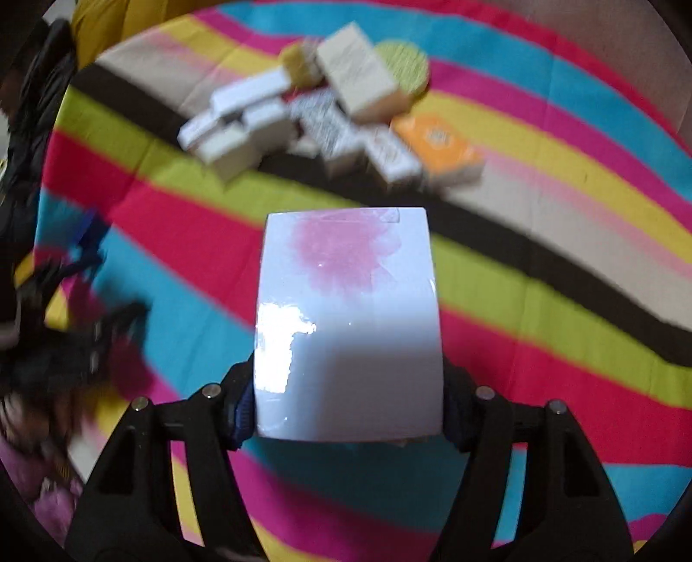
Between point (x=337, y=85) and point (x=478, y=310), the nearer to the camera turns out to be point (x=478, y=310).
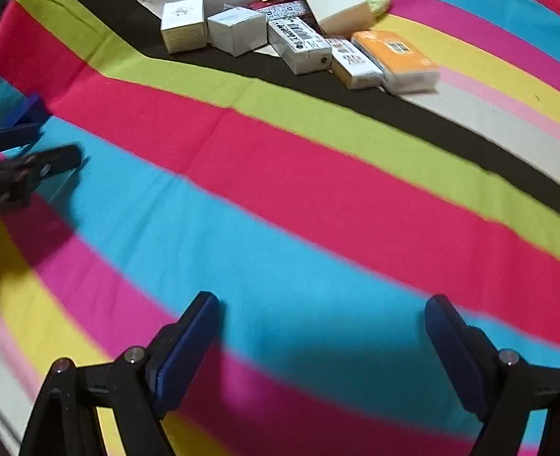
Between point (x=303, y=329) and point (x=154, y=201), the nearer to the camera turns out to be point (x=303, y=329).
